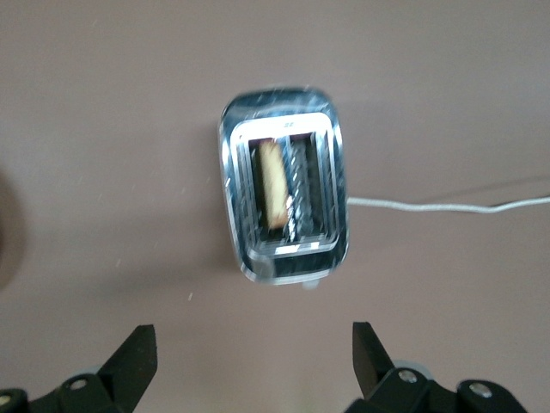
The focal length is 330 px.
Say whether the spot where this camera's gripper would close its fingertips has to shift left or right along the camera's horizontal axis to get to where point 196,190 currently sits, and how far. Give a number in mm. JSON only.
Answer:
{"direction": "left", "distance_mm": 130}

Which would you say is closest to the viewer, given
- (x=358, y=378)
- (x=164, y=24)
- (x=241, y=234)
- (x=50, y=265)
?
(x=358, y=378)

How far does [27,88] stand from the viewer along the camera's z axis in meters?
0.54

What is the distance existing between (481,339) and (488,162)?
0.36 m

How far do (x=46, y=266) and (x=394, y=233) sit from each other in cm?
62.8

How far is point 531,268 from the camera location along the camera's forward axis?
65.5 centimetres

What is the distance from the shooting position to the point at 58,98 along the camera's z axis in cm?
54.2

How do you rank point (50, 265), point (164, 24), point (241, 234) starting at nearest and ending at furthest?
point (241, 234)
point (164, 24)
point (50, 265)

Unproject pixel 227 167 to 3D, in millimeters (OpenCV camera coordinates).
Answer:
(-62, -50, 411)

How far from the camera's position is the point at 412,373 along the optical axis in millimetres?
104

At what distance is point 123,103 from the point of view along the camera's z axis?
0.55 m

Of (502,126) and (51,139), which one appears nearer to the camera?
(51,139)

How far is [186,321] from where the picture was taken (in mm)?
612

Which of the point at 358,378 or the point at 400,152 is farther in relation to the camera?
the point at 400,152

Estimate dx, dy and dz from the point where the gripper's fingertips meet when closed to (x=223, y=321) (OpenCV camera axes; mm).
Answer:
(-90, 151, 454)

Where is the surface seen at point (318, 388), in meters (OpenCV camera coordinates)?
(0.081, 0.357, 0.653)

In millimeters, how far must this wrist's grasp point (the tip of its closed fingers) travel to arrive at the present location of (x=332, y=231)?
287

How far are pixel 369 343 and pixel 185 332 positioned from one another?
0.56m

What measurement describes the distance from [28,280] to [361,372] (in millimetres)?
650

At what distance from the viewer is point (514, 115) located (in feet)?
2.00

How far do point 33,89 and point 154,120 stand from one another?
197mm

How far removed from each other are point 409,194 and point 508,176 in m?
0.20

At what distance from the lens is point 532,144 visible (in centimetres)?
62.1

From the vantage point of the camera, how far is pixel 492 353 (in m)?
0.67

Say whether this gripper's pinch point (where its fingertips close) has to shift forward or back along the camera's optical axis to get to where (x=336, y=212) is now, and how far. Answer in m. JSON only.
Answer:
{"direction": "forward", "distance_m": 0.272}

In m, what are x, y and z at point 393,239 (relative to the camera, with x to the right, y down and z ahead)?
(0.218, 0.060, 0.623)

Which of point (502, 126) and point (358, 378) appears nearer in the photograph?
point (358, 378)
